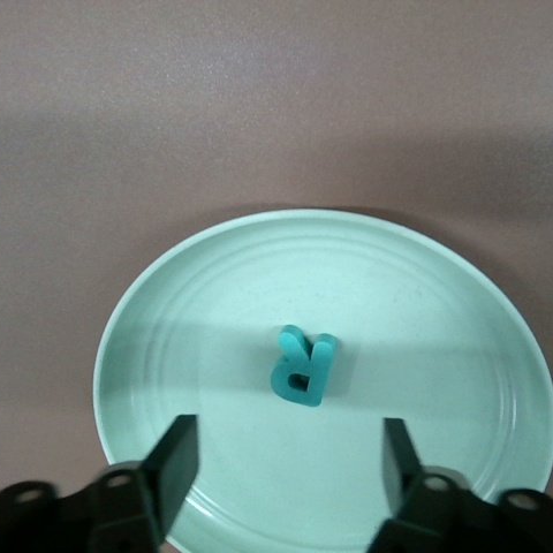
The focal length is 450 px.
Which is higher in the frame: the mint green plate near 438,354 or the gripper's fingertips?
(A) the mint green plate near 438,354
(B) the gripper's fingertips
A

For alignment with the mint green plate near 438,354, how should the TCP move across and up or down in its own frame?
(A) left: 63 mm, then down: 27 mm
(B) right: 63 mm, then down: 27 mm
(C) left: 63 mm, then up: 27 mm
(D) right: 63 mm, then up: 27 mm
D

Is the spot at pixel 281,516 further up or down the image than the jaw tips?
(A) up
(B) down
B

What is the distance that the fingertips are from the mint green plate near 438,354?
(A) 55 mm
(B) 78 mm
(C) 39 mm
B

